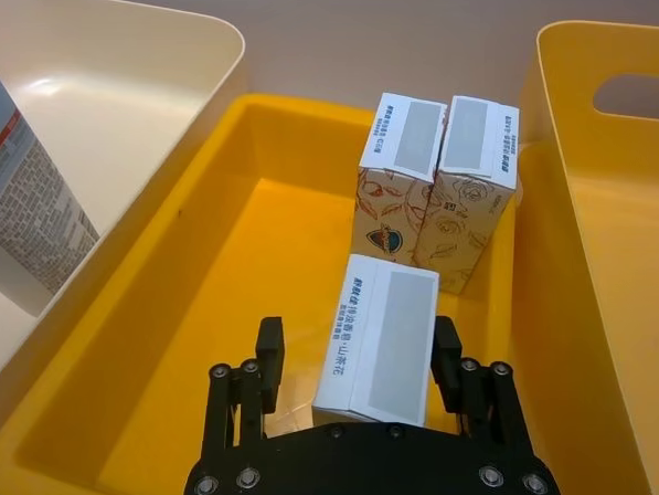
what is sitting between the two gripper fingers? a small box with a white top
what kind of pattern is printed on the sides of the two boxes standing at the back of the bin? flowers and leaves in outline
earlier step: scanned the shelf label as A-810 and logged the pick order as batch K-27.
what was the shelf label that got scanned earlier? A-810
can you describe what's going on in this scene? a black two-fingered gripper is positioned around a small carton with a white top, over a yellow bin. two similar cartons stand together in the bin's far right corner. there's another yellow container on the right and a cream one on the left with a printed package in it.
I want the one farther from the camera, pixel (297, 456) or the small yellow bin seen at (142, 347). The small yellow bin seen at (142, 347)
